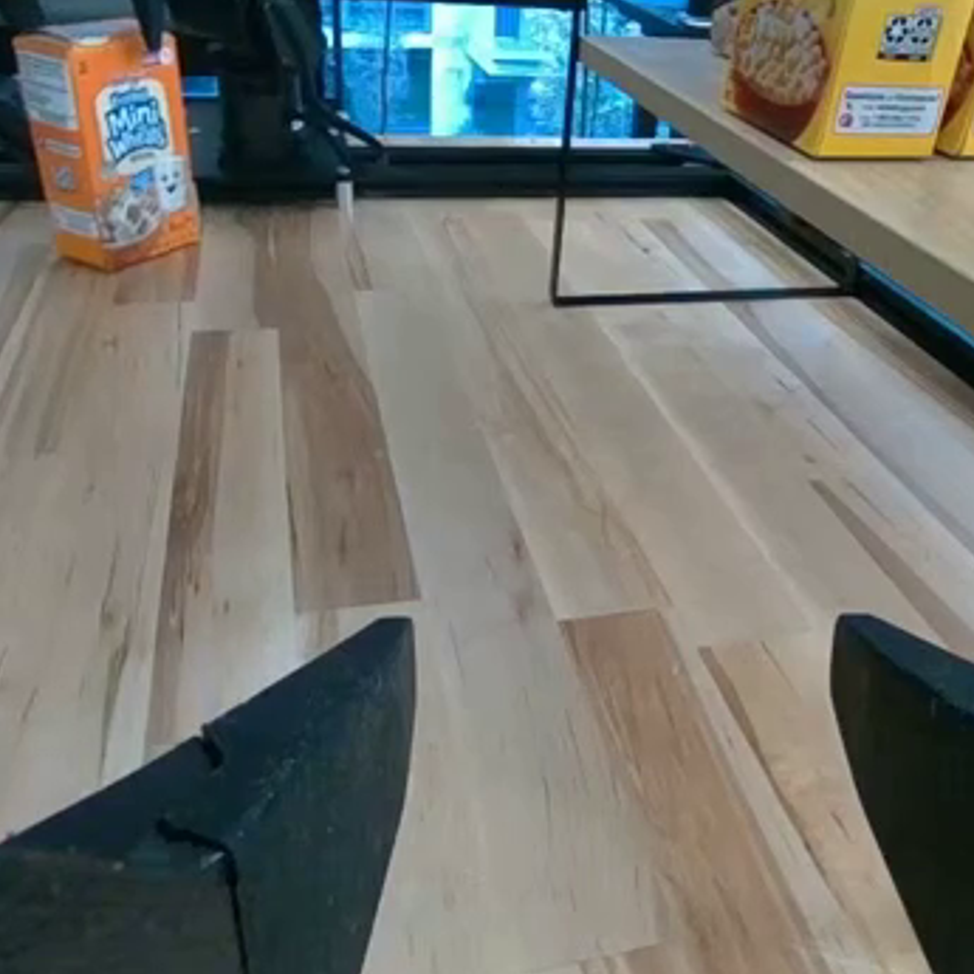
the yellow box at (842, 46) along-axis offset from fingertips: 20 centimeters.
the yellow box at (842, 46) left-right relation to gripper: Right.
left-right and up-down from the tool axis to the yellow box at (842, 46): 8 centimeters to the right / 9 centimeters up.
